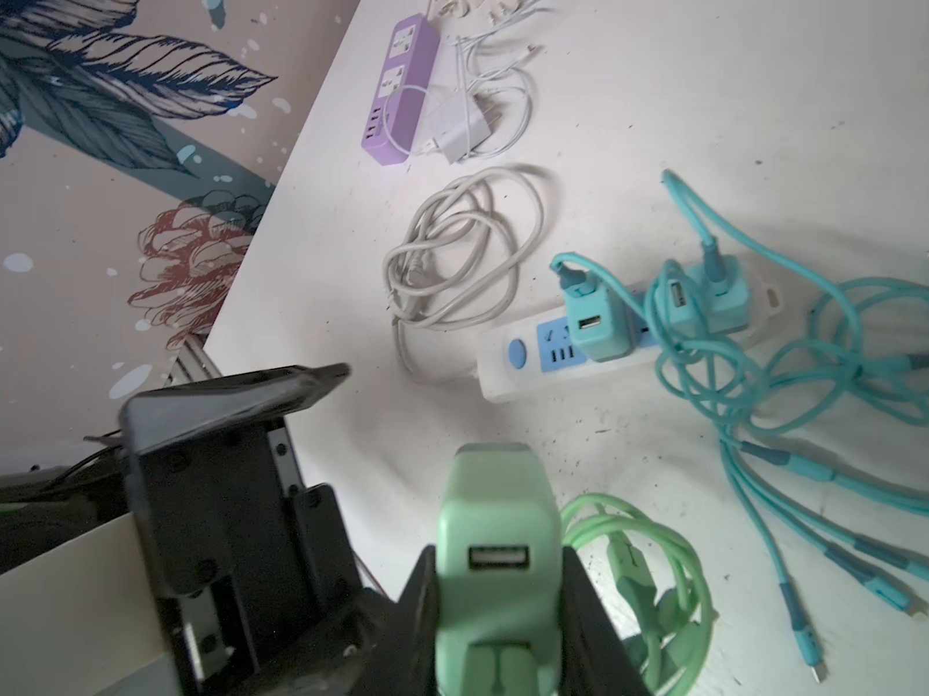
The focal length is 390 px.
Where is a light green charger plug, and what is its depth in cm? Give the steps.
Location: (499, 547)
Endpoints: (436, 569), (561, 570)
Size in the image = √((561 - 436)² + (570 - 569)²) = 125 px
Real size ≈ 2.5 cm
Distance = focal length × real size / size in the image = 390 × 2.5 / 125 = 7.8 cm
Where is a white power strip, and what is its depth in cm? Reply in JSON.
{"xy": [529, 361], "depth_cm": 28.0}
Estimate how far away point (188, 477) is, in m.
0.150
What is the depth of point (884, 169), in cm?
22.4
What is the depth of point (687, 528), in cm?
23.4
